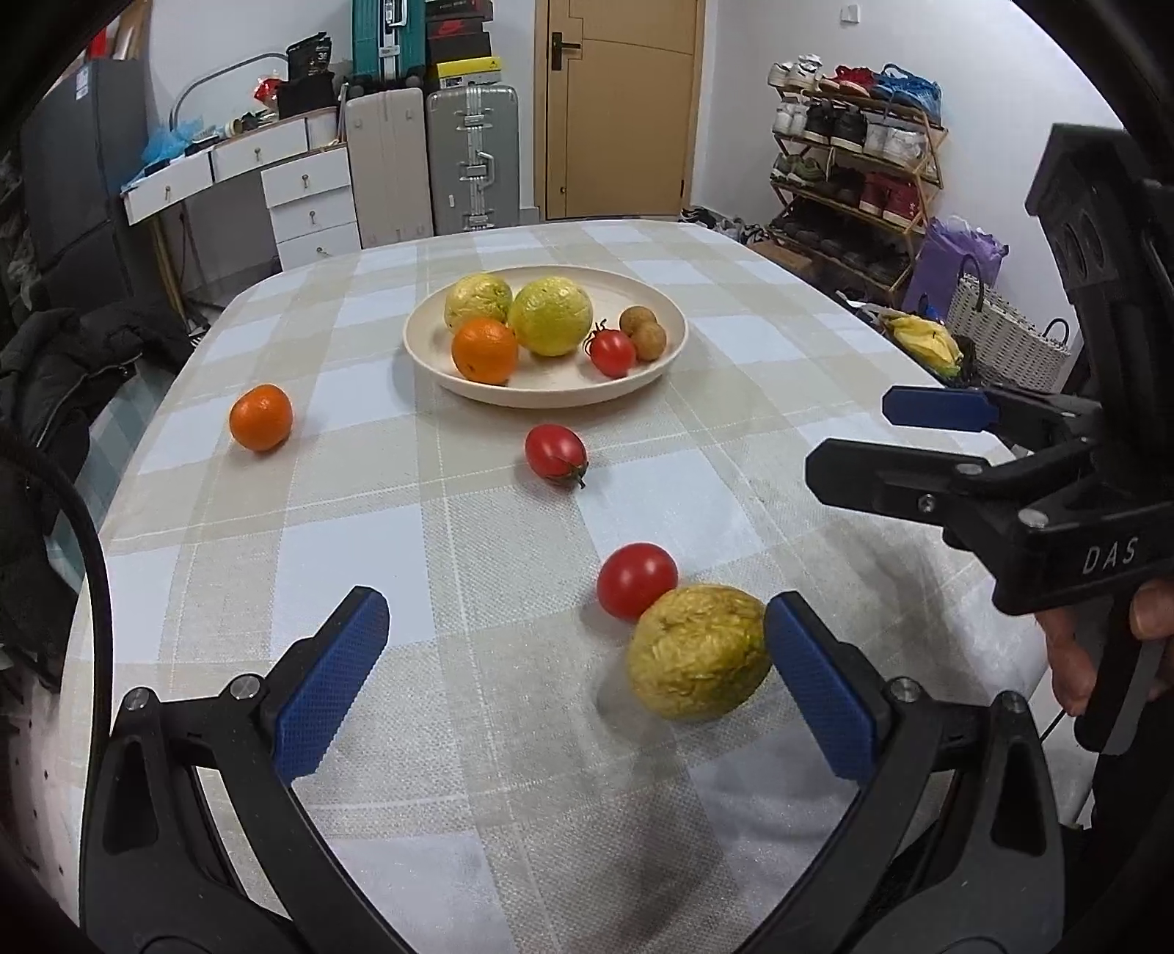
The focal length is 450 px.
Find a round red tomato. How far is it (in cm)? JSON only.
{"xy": [637, 580], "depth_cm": 16.3}
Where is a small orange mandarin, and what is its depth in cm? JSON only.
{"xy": [261, 417], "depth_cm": 23.8}
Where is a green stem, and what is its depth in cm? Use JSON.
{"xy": [579, 475], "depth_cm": 22.3}
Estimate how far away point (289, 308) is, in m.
0.41
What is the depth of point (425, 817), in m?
0.12
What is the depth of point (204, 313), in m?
1.79
